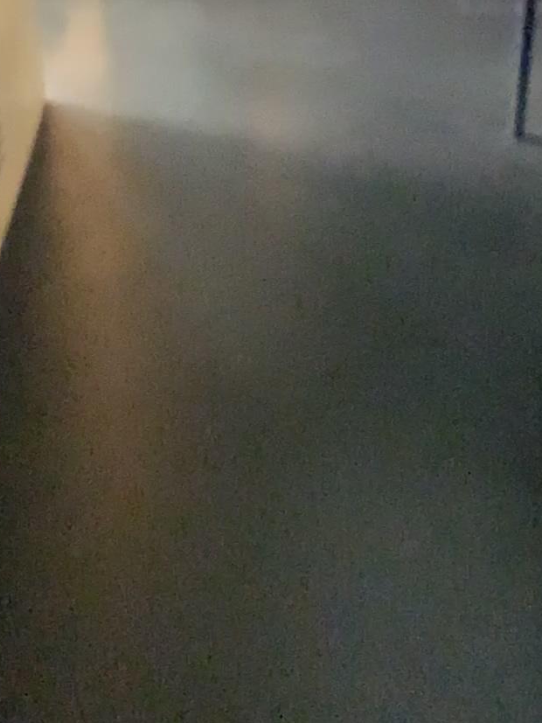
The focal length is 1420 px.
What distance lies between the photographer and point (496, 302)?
9.54 feet

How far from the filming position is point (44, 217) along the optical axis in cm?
321

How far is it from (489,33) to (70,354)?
2.01 meters

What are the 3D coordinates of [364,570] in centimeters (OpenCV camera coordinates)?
(15, 32, 225)

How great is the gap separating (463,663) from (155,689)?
1.45 feet

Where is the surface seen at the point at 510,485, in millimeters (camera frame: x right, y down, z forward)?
(402, 207, 2422)

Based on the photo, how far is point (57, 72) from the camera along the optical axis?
392cm

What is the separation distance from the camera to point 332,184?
335 cm

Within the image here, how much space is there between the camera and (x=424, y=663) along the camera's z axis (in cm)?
209

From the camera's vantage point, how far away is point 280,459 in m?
2.48

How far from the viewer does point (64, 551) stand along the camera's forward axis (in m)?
2.29

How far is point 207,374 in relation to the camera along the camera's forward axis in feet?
8.86

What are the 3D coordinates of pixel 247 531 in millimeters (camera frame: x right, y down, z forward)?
(-38, 273, 2332)

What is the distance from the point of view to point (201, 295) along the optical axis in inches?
116
